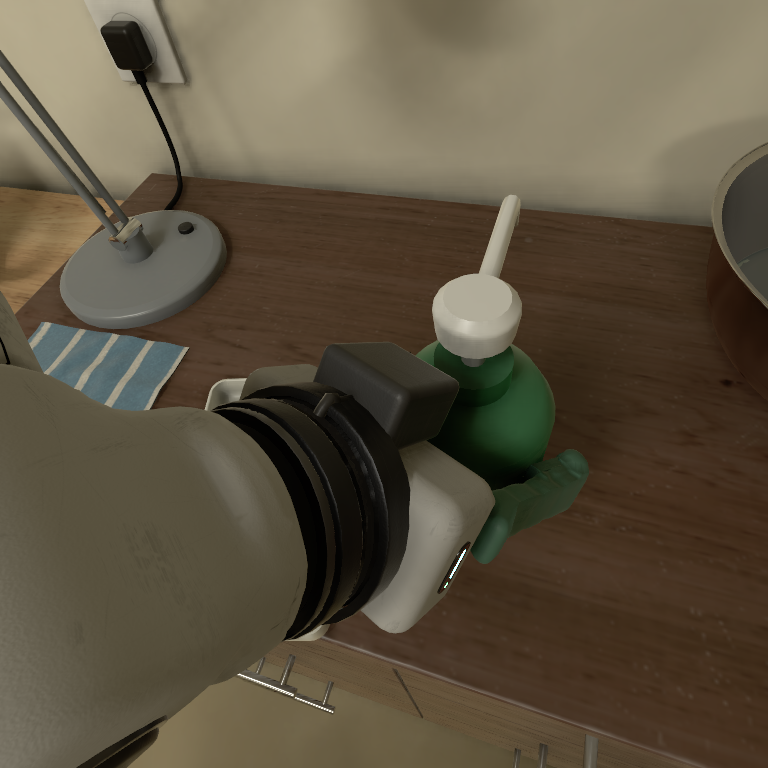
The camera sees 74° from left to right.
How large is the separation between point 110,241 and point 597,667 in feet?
1.74

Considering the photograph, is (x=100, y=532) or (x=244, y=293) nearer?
(x=100, y=532)

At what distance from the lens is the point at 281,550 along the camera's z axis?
0.10 metres

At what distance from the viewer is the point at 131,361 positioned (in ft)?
1.53

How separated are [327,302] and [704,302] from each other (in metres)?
0.33

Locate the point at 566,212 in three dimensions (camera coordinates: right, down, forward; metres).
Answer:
(0.195, -0.183, 0.547)

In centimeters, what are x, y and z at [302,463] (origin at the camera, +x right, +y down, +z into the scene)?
(-1.9, 1.8, 11.8)

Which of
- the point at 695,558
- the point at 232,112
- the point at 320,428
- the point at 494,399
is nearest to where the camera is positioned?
the point at 320,428

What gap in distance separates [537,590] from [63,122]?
0.77m

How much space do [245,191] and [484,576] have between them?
0.51 meters

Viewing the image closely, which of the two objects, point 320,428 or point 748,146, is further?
point 748,146

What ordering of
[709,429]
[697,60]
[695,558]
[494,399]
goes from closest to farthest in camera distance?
[494,399] → [695,558] → [709,429] → [697,60]

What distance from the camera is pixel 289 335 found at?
0.47m

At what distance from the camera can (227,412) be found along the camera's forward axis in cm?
13.6

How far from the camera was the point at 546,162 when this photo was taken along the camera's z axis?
0.51 m

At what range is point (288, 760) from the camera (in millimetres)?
978

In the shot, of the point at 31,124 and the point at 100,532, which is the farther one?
the point at 31,124

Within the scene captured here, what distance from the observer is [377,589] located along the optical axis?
13.4cm

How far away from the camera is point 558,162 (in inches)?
19.95

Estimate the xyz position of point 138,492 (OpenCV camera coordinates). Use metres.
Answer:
(-0.043, 0.019, 0.090)

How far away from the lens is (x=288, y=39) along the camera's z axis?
491 millimetres

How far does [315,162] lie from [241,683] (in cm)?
102.0

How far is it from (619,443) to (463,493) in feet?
0.89
